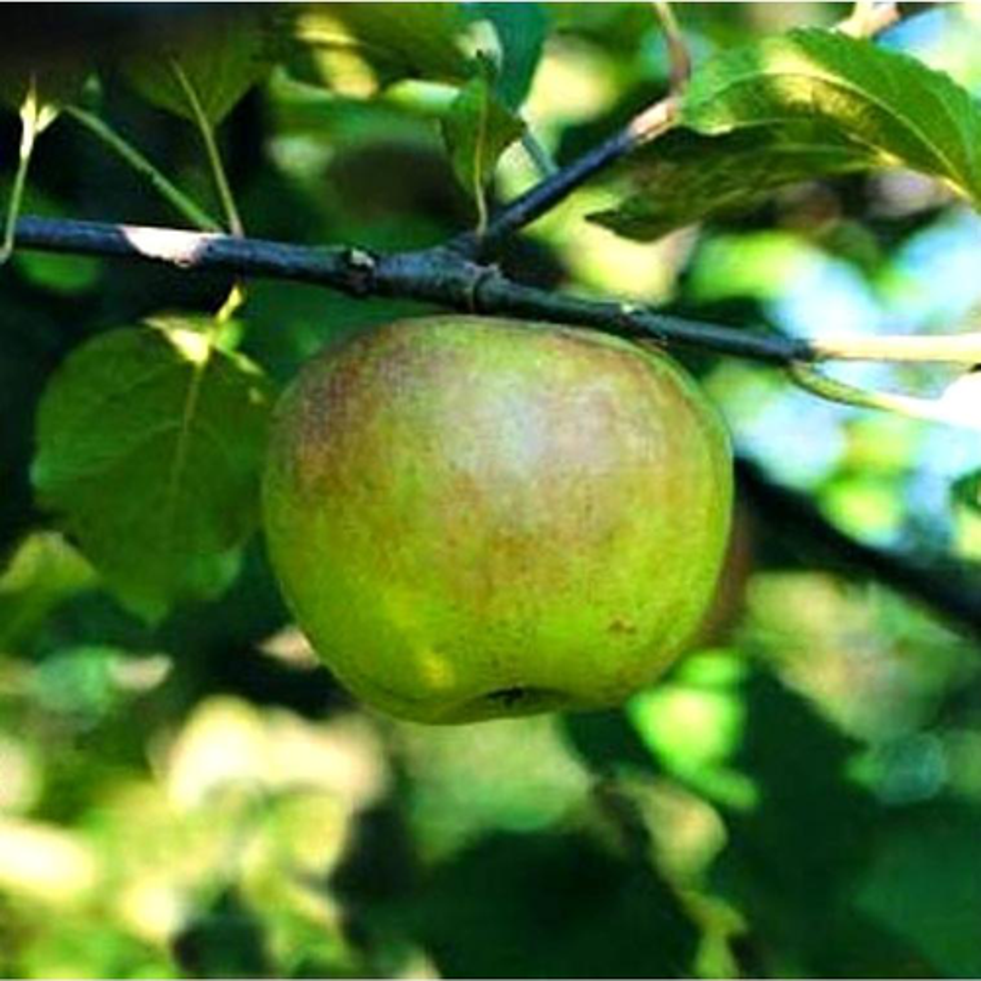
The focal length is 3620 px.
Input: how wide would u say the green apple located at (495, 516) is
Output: Somewhere near 75 millimetres.
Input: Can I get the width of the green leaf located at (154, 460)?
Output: Approximately 45 millimetres.
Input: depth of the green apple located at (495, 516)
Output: Looks like 581 millimetres.
